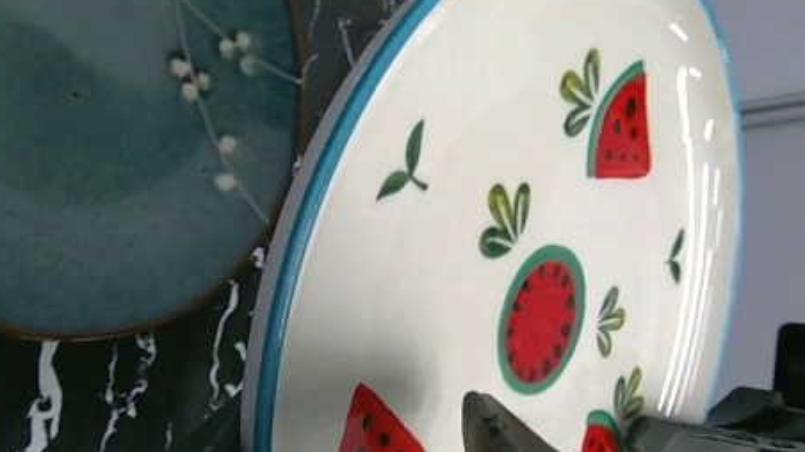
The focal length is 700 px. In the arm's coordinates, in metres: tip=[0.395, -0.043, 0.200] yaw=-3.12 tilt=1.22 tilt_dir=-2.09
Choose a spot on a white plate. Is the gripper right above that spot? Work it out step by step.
White plate: pixel (389, 290)
Going straight down, the gripper lands at: (369, 400)
Gap right in the picture ~ -0.013 m (measured in the arm's xy plane; from this camera angle, the point appears right of the landing spot)
Gap up in the picture ~ 0.021 m
Picture right, in the arm's axes = (cos(yaw), sin(yaw)) = (cos(-3.12), sin(-3.12)) = (-1.000, -0.022)
Picture up, in the arm's axes = (-sin(yaw), cos(yaw)) = (0.022, -1.000)
Move = gap right * picture right + gap up * picture up = -0.013 * (-1.000, -0.022) + 0.021 * (0.022, -1.000) = (0.013, -0.021) m
Goal = tip + move = (0.395, -0.043) + (0.013, -0.021) = (0.408, -0.064) m
Length of the move = sqrt(0.013**2 + (-0.021)**2) = 0.025 m
Lined up (within 0.02 m)? 0.025 >= 0.02, so no
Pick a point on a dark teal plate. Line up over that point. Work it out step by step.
Dark teal plate: pixel (25, 166)
Going straight down, the gripper lands at: (369, 400)
Gap right in the picture ~ -0.001 m
Gap up in the picture ~ 0.074 m
Picture right, in the arm's axes = (cos(yaw), sin(yaw)) = (cos(-3.12), sin(-3.12)) = (-1.000, -0.022)
Picture up, in the arm's axes = (-sin(yaw), cos(yaw)) = (0.022, -1.000)
Move = gap right * picture right + gap up * picture up = -0.001 * (-1.000, -0.022) + 0.074 * (0.022, -1.000) = (0.003, -0.074) m
Goal = tip + move = (0.395, -0.043) + (0.003, -0.074) = (0.398, -0.117) m
Length of the move = sqrt(0.003**2 + (-0.074)**2) = 0.074 m
Lined up before the move (within 0.02 m)? 0.074 >= 0.02, so no
